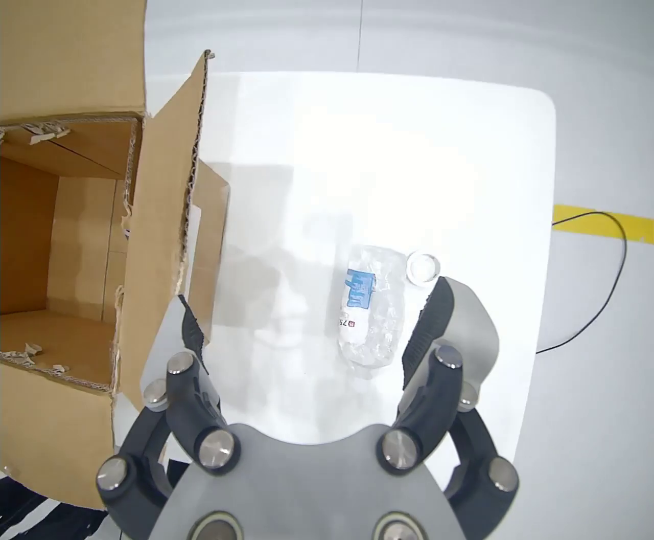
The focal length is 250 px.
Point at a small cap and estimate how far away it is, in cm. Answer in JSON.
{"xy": [423, 267], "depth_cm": 32.8}
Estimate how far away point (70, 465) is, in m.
0.200
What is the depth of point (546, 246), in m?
0.316
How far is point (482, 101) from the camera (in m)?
0.320
